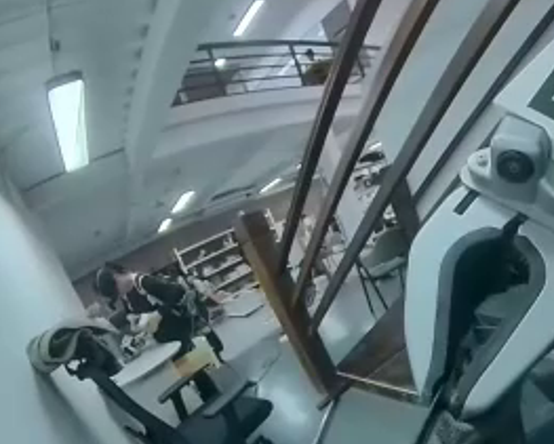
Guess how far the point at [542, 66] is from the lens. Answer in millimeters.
128
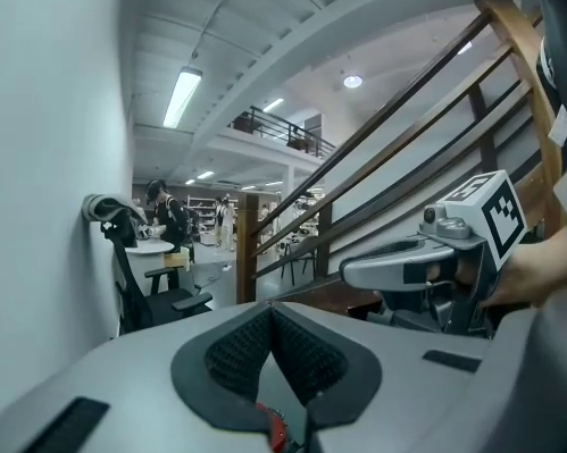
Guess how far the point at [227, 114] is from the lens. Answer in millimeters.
2015
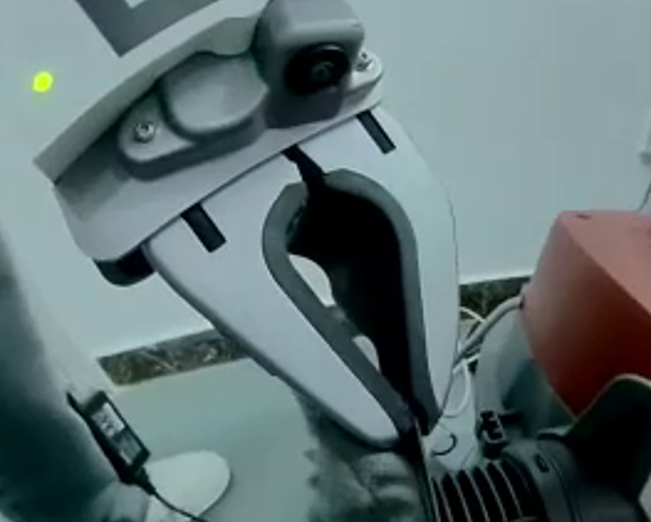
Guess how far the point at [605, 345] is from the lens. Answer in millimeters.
129
